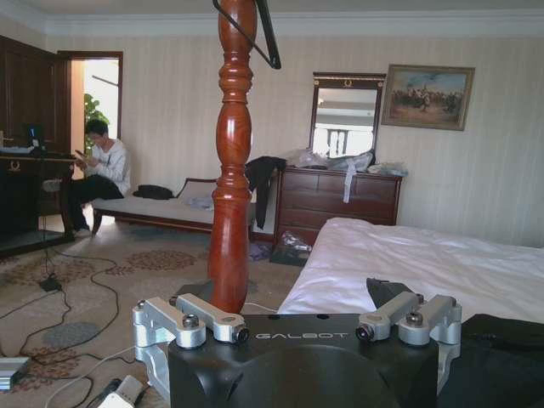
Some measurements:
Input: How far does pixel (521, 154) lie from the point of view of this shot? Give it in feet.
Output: 10.8
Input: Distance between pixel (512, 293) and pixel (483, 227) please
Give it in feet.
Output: 9.9
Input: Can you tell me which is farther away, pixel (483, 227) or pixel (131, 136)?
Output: pixel (131, 136)
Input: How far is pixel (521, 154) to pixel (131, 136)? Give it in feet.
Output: 14.3
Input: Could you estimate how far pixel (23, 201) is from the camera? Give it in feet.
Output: 9.1
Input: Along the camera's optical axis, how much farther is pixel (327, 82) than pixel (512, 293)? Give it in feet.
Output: 9.0
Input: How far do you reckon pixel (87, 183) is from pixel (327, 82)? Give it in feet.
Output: 8.8
